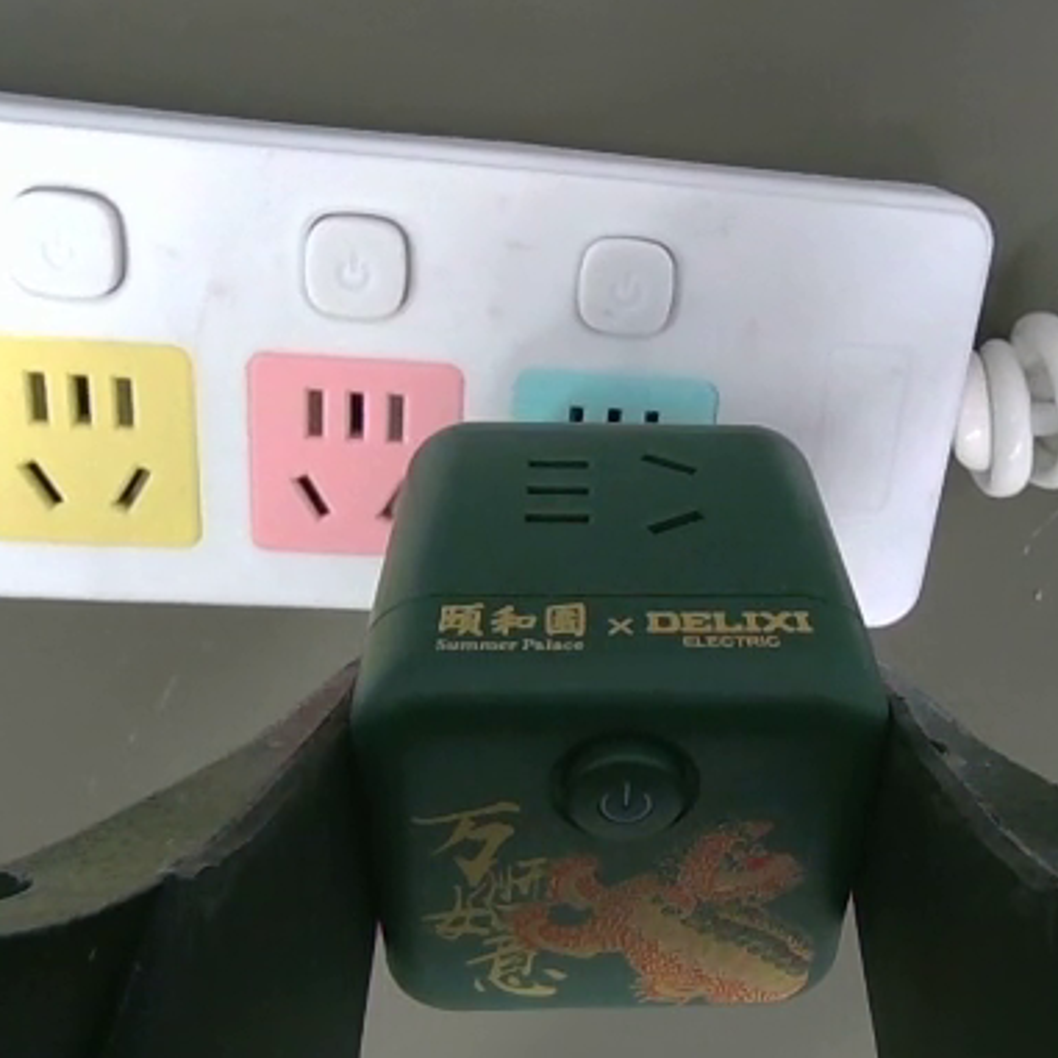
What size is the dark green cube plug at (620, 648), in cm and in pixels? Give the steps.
True span ≈ 7.5 cm
Endpoints: (620, 423), (620, 1006)
Span in the image = 1006 − 423 = 583 px
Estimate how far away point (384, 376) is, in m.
0.172
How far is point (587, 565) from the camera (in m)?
0.124
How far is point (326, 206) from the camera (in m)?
0.161
